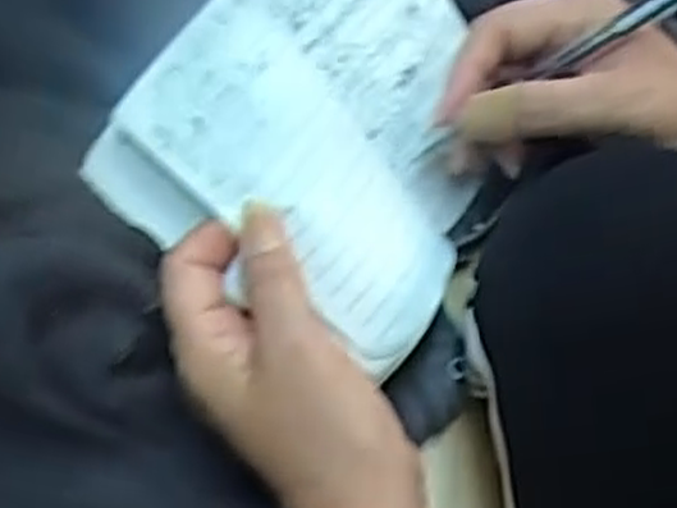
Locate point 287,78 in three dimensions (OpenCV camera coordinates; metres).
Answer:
(-0.020, -0.067, 0.384)

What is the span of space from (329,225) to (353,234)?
0.011 meters

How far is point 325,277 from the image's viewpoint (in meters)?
0.363

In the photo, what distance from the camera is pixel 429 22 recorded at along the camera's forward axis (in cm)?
42.9

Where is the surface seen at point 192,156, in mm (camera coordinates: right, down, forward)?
(-52, -34, 353)

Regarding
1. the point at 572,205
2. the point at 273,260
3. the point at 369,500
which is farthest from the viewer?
the point at 572,205

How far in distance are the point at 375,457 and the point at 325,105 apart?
148 millimetres

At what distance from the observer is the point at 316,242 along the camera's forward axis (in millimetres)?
363

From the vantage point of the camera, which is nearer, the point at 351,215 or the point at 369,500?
the point at 369,500

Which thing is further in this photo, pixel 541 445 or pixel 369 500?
pixel 541 445

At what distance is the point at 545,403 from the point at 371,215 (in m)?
0.111

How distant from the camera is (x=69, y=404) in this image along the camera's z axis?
316 millimetres

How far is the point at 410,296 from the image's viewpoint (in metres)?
0.377

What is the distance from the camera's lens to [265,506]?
332 millimetres

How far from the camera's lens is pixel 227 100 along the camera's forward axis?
0.356m

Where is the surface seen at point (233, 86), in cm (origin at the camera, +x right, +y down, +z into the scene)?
(-3.8, -6.0, 35.9)

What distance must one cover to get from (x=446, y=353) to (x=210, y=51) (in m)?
0.153

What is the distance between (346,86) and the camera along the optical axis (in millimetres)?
405

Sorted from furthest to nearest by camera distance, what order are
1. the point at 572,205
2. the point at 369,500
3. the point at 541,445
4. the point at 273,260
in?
the point at 541,445
the point at 572,205
the point at 273,260
the point at 369,500

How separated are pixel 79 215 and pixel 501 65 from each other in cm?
17.8

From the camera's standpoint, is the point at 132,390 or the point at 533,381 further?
the point at 533,381

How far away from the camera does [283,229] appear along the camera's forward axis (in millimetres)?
357

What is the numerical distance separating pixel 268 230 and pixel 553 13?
151 mm
